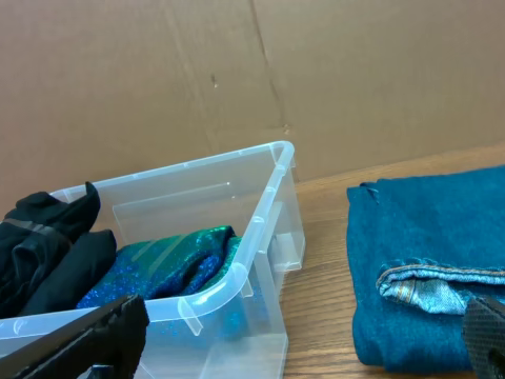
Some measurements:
Operator: How far forward is the garment seen at (x=18, y=253), measured from the fingertips along where the gripper points? Tell me briefly.
Robot: 245 millimetres or so.
Operator: How should I move, left or right, to get my gripper in line with the garment seen at (x=18, y=253)? Answer in a sentence.
Robot: Pretty sure it's left.
